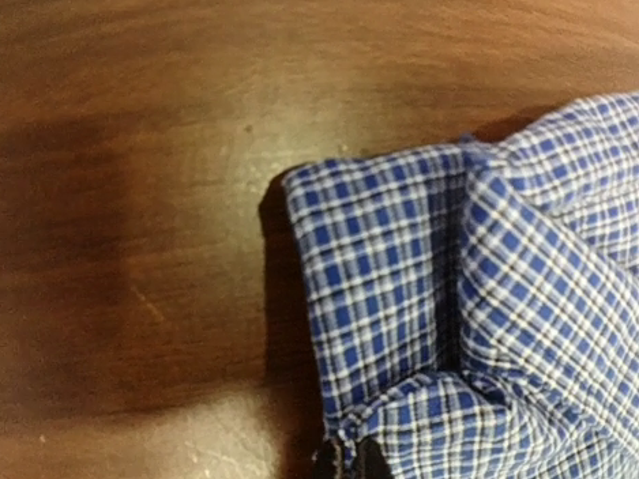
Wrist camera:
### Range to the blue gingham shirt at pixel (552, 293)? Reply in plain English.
Its depth is about 0.107 m.

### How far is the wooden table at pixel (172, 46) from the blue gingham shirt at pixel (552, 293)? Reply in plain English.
Estimated: 0.116 m.

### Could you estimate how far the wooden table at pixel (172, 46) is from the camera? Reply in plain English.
I'd say 0.107 m.

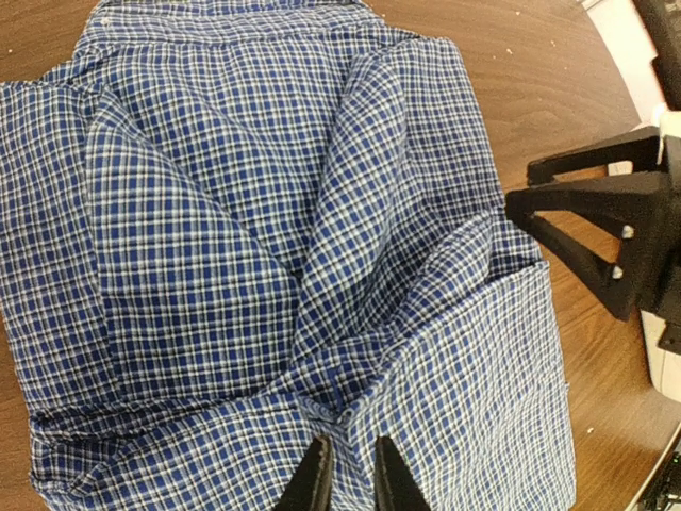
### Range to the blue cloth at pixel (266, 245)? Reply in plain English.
Its depth is about 0.159 m.

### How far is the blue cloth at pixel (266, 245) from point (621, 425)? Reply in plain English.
Estimated: 0.387 m.

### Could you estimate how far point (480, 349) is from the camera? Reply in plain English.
I'd say 0.151 m.

